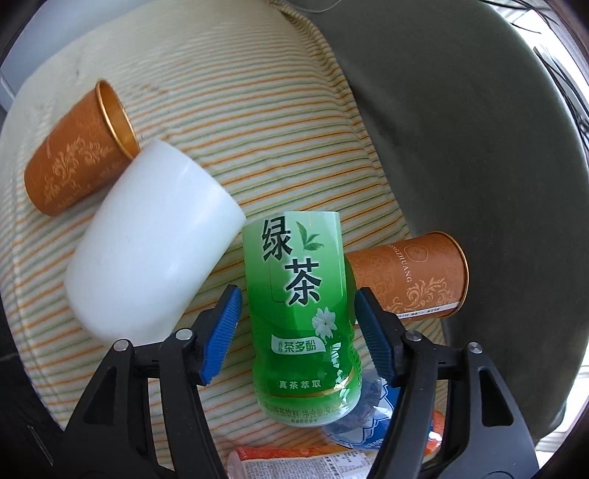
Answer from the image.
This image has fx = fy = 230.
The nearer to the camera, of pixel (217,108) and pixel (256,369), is pixel (256,369).
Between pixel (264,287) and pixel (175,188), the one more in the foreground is pixel (175,188).
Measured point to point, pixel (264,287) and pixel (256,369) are 5 centimetres apart.
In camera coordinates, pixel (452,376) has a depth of 6 centimetres.
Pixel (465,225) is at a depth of 18 centimetres.
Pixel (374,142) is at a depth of 22 centimetres.
